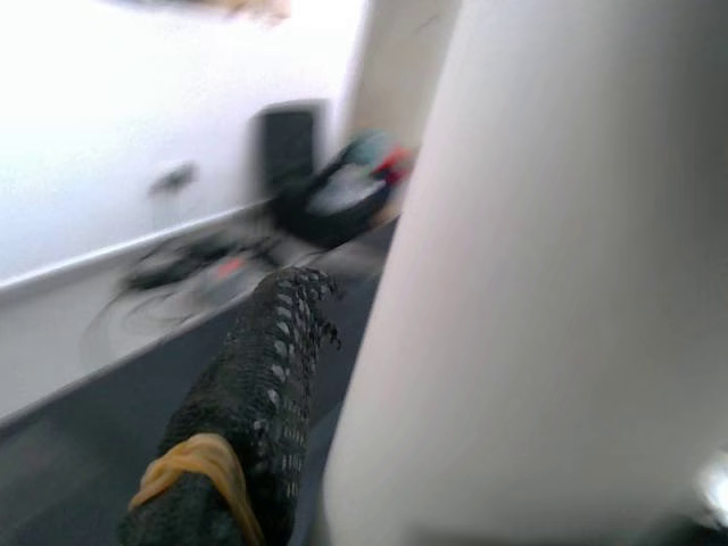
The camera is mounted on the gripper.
Looking through the camera, pixel (669, 107) is about 41 mm away.
The estimated depth of pixel (275, 319) from the camera is 75 mm.
The distance from the camera to pixel (487, 262) is 50 mm.
In this image, the depth of pixel (643, 448) is roughly 53 mm.
